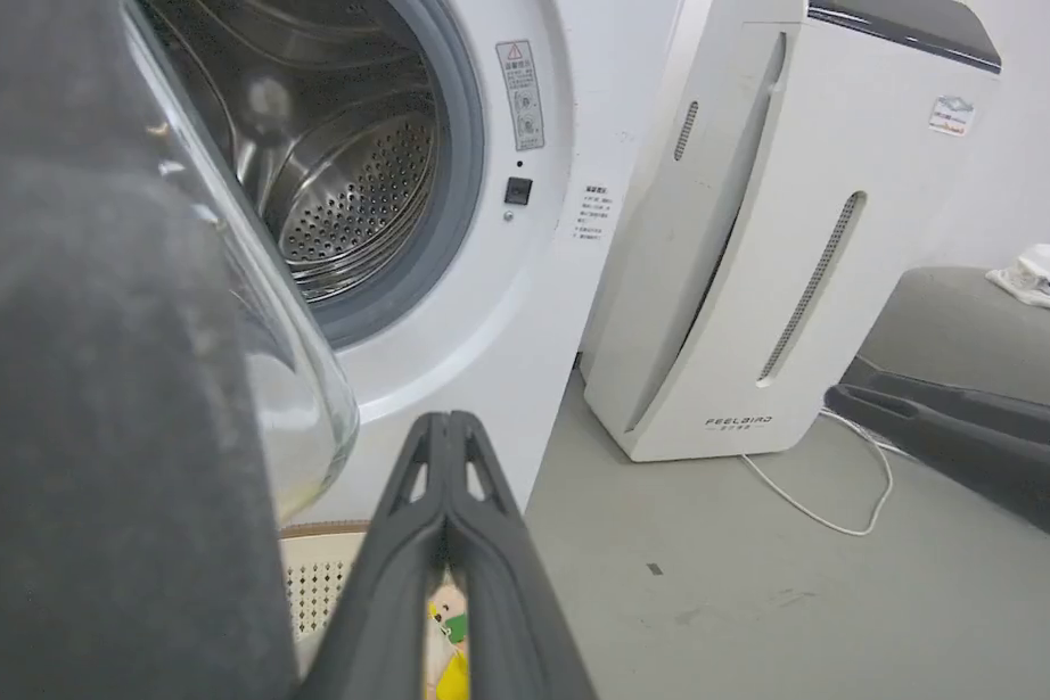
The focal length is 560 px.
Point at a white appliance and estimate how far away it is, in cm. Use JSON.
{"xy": [841, 87], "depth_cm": 65.5}
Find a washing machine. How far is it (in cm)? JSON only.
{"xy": [435, 286], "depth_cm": 50.6}
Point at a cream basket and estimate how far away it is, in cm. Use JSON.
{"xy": [319, 544], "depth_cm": 56.2}
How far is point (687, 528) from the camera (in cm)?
85.7
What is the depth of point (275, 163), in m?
0.692
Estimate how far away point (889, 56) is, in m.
0.650
